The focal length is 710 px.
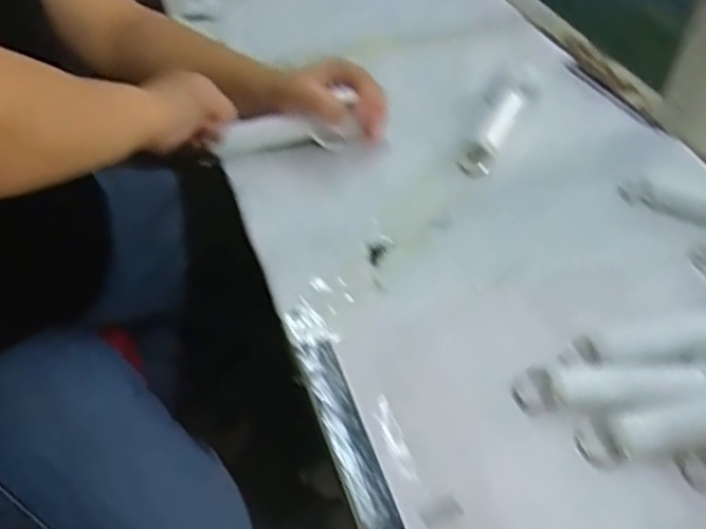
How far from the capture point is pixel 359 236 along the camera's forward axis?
0.571m

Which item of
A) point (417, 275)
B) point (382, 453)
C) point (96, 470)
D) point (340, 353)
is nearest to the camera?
point (382, 453)

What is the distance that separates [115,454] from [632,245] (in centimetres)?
47.3

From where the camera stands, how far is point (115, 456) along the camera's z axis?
0.626 metres

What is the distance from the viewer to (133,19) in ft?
2.218

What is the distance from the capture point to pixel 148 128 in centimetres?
47.8

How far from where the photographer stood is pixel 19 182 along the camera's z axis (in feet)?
1.275

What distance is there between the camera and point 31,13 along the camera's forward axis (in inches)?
33.29

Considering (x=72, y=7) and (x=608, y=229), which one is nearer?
(x=608, y=229)

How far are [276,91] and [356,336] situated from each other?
0.802 feet

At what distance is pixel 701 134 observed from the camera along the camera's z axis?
663 millimetres

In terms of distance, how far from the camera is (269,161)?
0.634m

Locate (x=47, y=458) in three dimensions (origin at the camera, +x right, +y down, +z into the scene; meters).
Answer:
(-0.267, 0.170, 0.605)

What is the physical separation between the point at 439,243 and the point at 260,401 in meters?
0.541

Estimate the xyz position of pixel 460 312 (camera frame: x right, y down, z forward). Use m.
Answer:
(0.079, 0.035, 0.520)

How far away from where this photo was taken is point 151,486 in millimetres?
629

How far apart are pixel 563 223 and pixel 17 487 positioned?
50.8 cm

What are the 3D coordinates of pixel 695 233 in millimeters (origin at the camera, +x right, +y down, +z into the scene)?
(269, -25, 565)

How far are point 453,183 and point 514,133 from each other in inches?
3.34

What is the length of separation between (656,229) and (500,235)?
0.123 m

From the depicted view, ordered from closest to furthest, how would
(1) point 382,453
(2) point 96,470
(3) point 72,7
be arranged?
1. (1) point 382,453
2. (2) point 96,470
3. (3) point 72,7

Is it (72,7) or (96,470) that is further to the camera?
(72,7)
